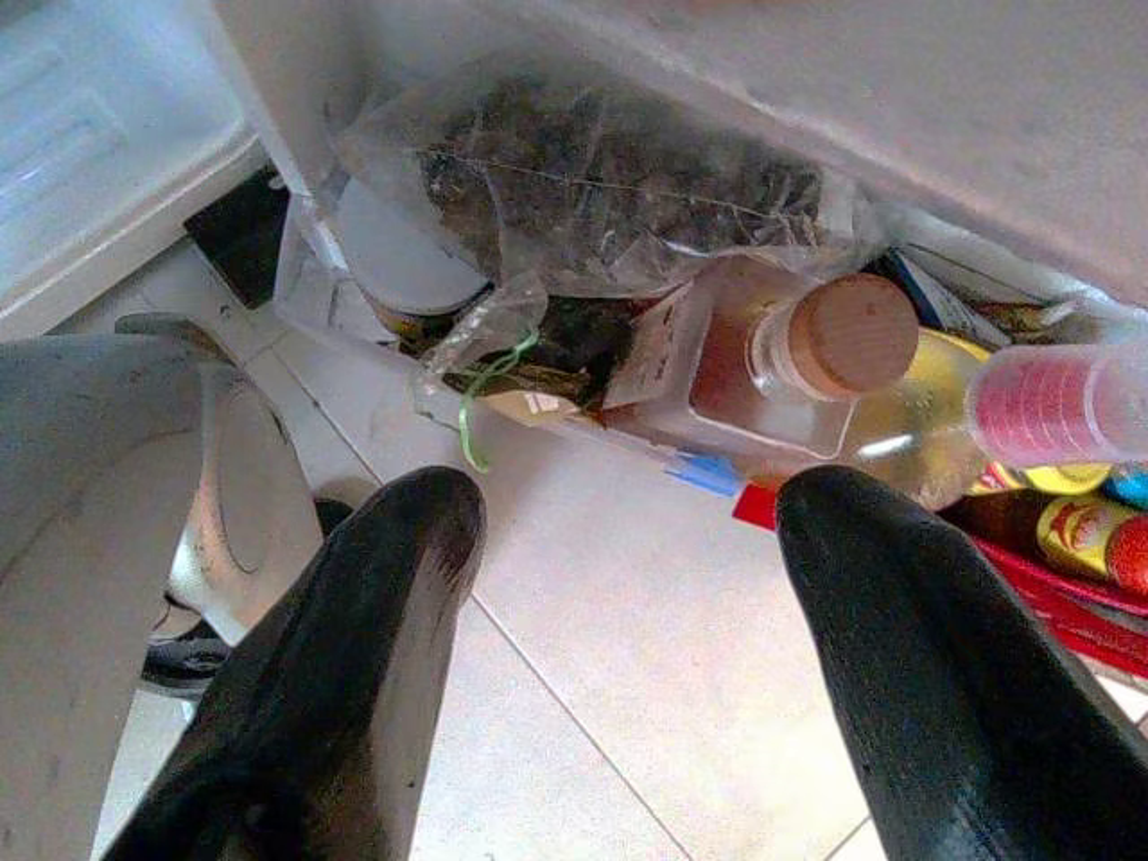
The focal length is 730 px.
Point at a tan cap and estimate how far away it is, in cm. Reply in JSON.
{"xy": [854, 330], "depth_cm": 18.9}
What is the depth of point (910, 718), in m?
0.07
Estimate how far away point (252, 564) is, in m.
0.26
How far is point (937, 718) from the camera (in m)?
0.06
